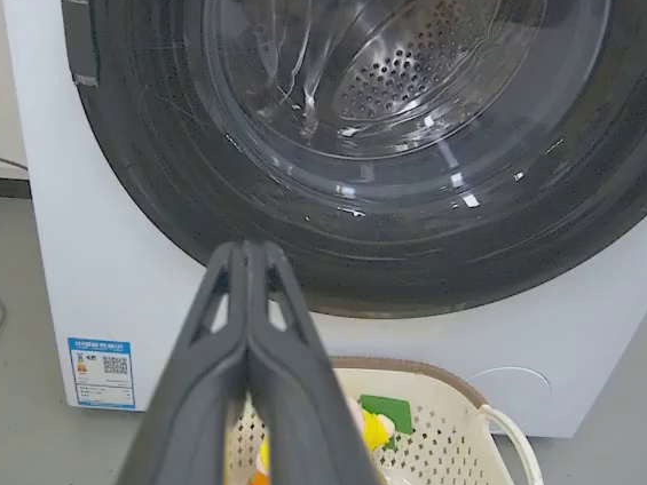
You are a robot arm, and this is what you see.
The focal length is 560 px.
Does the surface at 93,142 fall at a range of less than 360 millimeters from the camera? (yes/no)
no

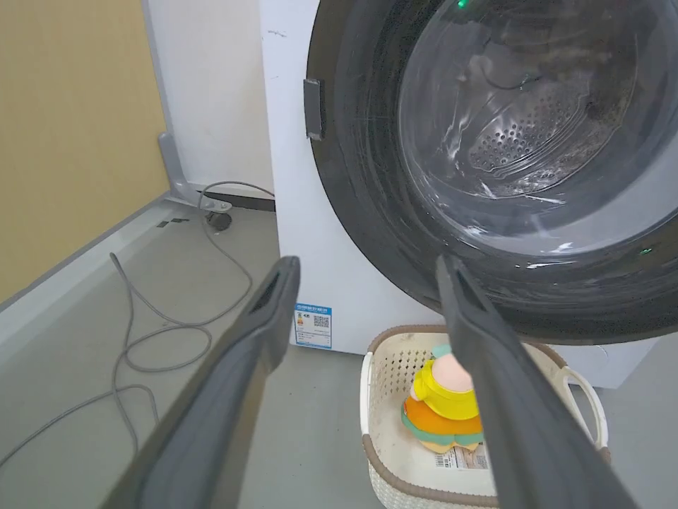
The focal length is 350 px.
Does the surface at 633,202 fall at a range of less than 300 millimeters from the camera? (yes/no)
no

